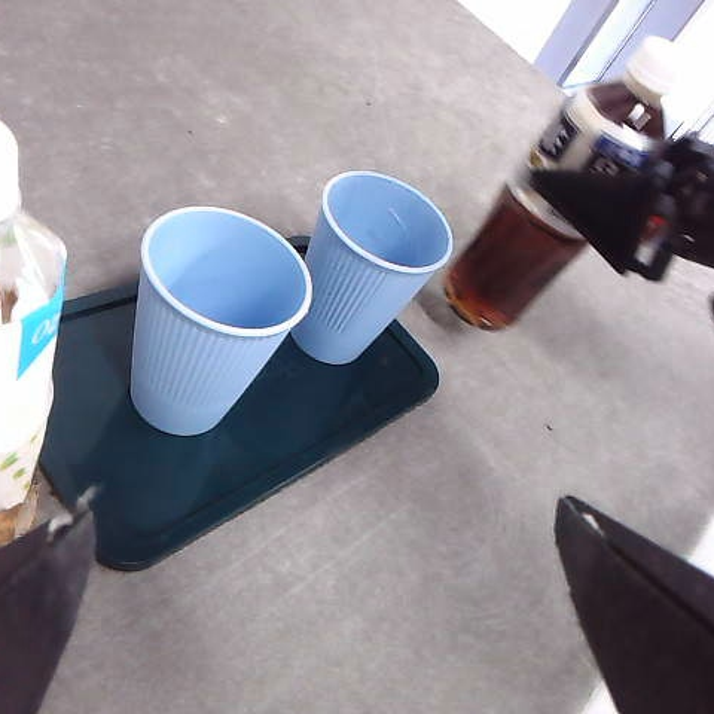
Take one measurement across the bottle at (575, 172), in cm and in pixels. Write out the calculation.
Physical size ≈ 22.0 cm
Endpoints: (466, 321), (670, 44)
Apparent size = √((670 - 466)² + (321 - 44)²) = 344 px
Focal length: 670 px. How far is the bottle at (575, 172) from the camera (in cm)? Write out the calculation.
Distance = focal length · physical size / apparent size = 670 · 22.0 / 344 = 42.8 cm
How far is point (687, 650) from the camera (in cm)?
8.3
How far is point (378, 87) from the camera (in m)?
0.754
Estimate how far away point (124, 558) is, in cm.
33.1
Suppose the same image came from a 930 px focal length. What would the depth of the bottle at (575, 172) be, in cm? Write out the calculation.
Distance = focal length · physical size / apparent size = 930 · 22.0 / 344 = 59.5 cm
